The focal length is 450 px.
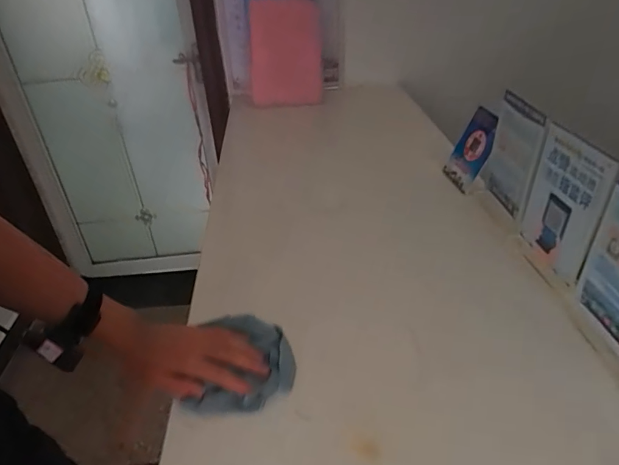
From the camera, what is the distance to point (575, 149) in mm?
666

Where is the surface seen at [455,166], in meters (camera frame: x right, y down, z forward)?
(0.325, -0.148, 1.023)

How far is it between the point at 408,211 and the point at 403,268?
20.7cm

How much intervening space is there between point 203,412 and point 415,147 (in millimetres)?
1261

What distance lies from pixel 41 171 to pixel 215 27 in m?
1.031

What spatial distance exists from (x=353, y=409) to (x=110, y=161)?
1.825m

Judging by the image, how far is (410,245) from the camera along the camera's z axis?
130.3cm

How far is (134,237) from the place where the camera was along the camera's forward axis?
7.311 ft

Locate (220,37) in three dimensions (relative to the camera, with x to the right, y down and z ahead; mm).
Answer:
(-291, -635, 1441)

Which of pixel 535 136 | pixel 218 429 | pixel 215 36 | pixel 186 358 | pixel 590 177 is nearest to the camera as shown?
pixel 218 429

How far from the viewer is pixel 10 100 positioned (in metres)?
1.651

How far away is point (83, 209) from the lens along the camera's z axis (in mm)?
2125

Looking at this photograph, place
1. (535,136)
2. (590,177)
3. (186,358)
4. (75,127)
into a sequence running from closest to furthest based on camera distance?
1. (186,358)
2. (590,177)
3. (535,136)
4. (75,127)

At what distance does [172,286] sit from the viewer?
236.6cm

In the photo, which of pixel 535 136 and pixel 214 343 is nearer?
pixel 214 343

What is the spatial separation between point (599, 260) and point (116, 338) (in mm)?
646

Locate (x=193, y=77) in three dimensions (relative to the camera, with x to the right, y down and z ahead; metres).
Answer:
(-0.474, -0.630, 1.788)

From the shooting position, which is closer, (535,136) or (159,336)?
(159,336)

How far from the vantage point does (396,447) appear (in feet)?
1.613

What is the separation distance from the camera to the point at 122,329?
0.565m

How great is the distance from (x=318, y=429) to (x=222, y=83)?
1325 millimetres

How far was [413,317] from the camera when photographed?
1.426m
